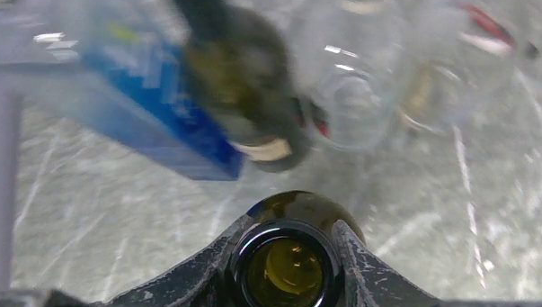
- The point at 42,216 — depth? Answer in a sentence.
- Seen from the camera, the point at 42,216 lies at a depth of 46.1 cm.
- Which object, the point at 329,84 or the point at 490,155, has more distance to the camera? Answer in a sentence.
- Comparing how far the point at 329,84 and the point at 490,155 are from the camera, the farther is the point at 490,155.
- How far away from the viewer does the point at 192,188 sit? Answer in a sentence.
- Along the camera's viewing axis, the point at 192,188 is 43.8 cm out.
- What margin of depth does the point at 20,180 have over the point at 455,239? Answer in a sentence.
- Relative to the point at 455,239, the point at 20,180 is further back by 10.1 cm.
